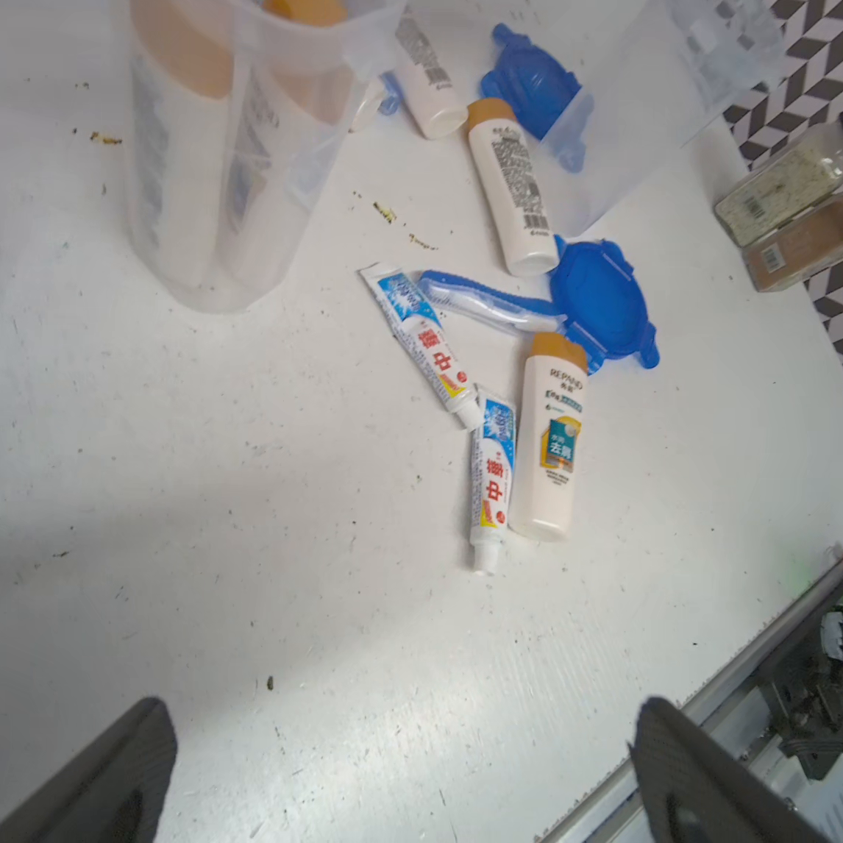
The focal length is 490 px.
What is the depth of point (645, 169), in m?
0.323
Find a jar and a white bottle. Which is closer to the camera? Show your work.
Jar: pixel (809, 170), depth ~ 41.7 cm
White bottle: pixel (495, 133), depth ~ 34.5 cm
Comparison: 34.5 < 41.7
Closer to the camera: white bottle
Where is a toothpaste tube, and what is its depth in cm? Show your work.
Location: (417, 329)
Endpoints: (382, 263), (472, 428)
Size in pixels = sqrt((472 - 382)**2 + (428 - 263)**2) = 188 px
Actual size ~ 10.5 cm
Depth = focal length * actual size / size in pixels = 490 * 10.5 / 188 = 27.4 cm
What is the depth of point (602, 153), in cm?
33.8
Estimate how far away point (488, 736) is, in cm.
24.1
